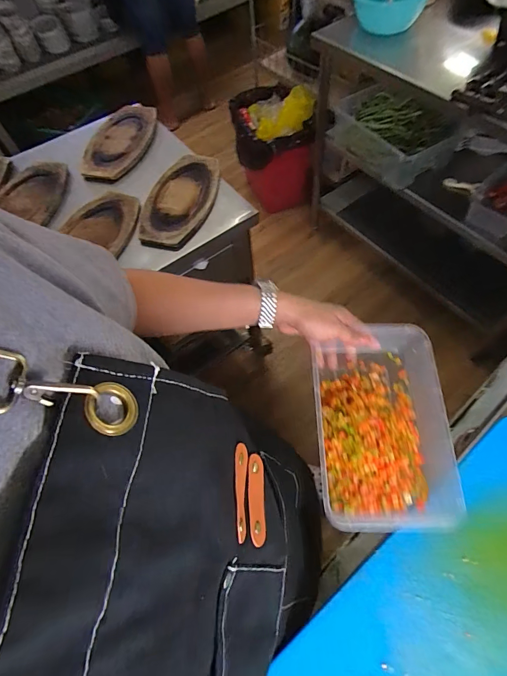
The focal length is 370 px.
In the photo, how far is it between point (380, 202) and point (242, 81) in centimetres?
132.1

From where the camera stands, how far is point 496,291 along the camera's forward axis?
131.3cm

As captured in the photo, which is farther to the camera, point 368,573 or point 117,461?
point 368,573

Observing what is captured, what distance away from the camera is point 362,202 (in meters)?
1.594

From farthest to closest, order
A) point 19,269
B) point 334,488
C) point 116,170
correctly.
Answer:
point 116,170
point 334,488
point 19,269

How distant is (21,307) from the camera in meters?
0.182

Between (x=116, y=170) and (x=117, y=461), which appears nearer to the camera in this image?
(x=117, y=461)

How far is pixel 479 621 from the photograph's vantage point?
417 millimetres

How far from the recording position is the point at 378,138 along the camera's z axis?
3.909ft

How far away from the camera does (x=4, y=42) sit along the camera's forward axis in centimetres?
180.1

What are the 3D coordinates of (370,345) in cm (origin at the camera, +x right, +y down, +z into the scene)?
(15.6, 0.9, 48.3)

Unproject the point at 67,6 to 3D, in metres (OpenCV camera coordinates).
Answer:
(-0.938, -1.673, 1.800)

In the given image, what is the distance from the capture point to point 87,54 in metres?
1.963

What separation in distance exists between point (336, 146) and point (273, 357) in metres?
0.867

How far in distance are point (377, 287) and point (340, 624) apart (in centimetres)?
141.7

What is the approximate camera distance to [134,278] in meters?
0.404

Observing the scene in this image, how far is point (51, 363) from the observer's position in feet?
0.614

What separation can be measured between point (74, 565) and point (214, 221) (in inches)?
30.21

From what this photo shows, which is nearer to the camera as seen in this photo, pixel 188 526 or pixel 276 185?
pixel 188 526

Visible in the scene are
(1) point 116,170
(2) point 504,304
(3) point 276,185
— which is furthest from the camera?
(3) point 276,185

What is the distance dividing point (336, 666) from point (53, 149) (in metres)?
1.183

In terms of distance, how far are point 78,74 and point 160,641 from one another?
104.22 inches

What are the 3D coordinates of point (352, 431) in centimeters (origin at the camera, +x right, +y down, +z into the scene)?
(12.0, 11.2, 44.8)
